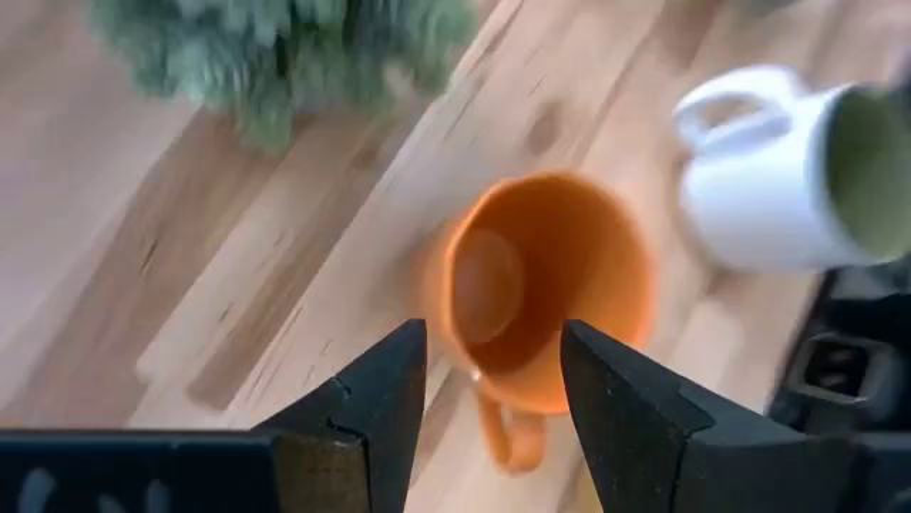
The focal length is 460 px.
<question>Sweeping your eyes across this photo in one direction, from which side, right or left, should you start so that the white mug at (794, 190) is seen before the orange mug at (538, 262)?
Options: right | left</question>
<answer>right</answer>
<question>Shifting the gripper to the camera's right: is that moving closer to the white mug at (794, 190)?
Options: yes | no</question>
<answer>yes</answer>
